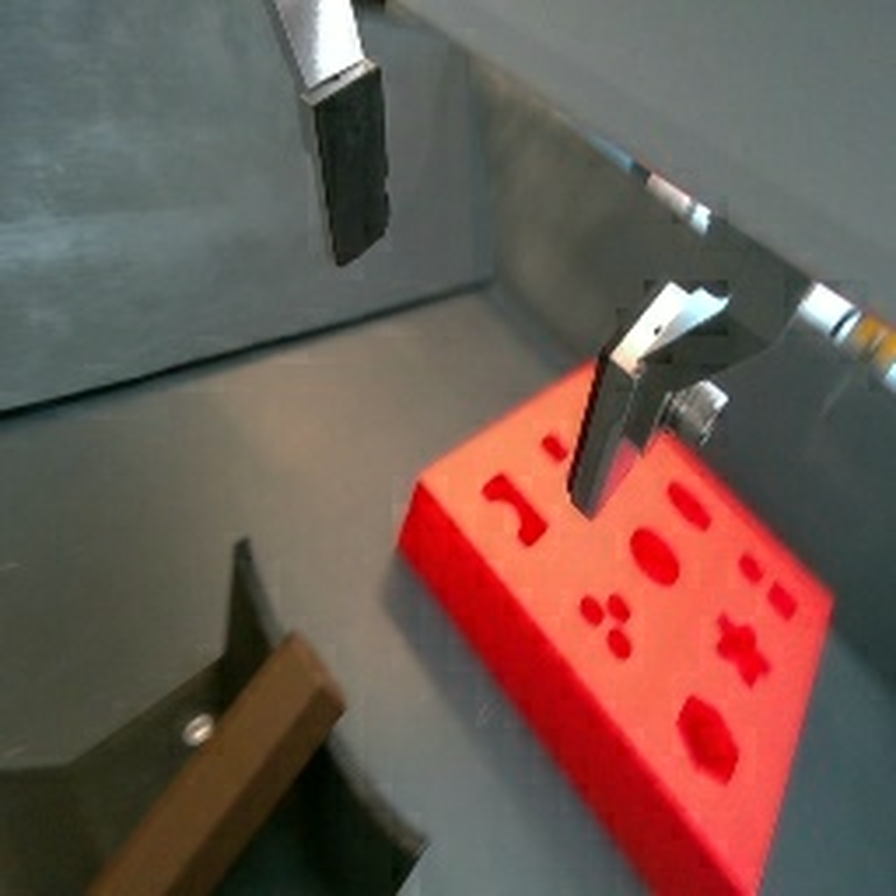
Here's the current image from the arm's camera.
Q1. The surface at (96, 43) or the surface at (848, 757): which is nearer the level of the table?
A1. the surface at (848, 757)

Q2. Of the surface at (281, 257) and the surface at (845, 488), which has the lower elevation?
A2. the surface at (281, 257)

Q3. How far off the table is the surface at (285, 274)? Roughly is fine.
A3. around 0.03 m

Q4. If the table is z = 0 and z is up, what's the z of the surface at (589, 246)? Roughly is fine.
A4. around 0.08 m

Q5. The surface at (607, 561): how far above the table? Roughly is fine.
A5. around 0.05 m

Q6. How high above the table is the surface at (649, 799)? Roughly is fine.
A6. around 0.04 m

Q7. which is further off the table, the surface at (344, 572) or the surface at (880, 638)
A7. the surface at (880, 638)

